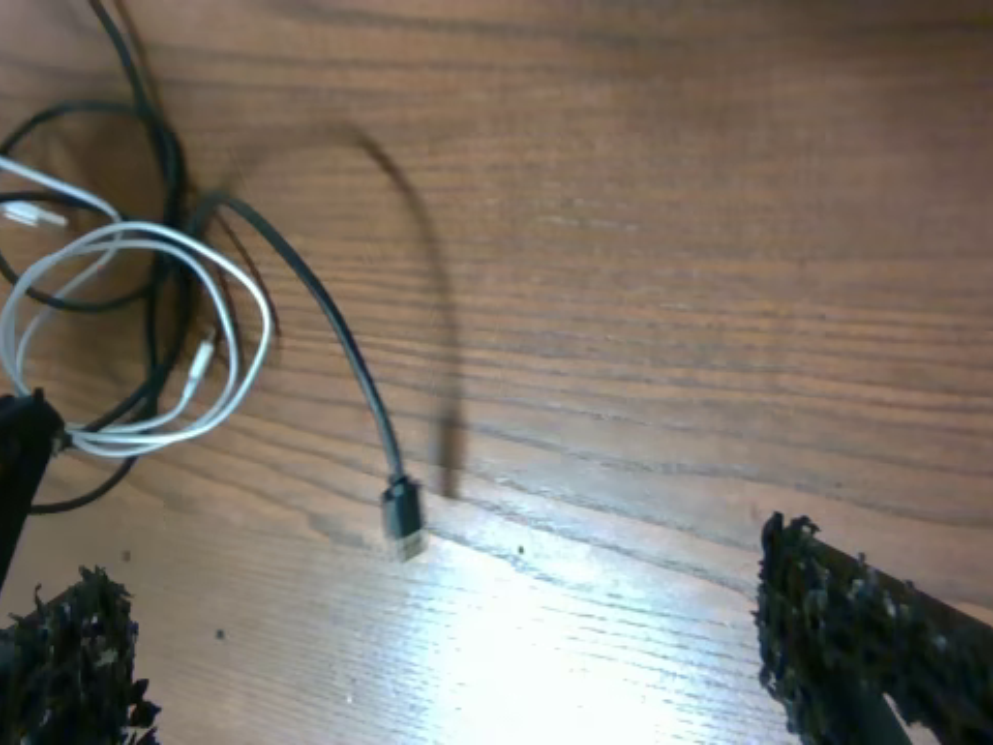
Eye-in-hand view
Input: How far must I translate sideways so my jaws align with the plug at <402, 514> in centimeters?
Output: Left by 0.9 cm.
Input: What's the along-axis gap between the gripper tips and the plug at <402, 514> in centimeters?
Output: 15.7 cm.
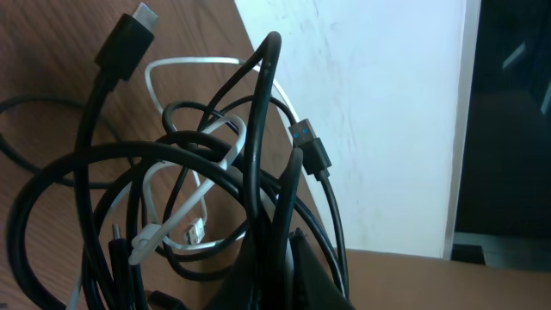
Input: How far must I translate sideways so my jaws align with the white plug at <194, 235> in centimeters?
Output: Left by 11.7 cm.
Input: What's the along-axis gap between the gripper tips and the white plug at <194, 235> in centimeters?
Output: 23.1 cm.
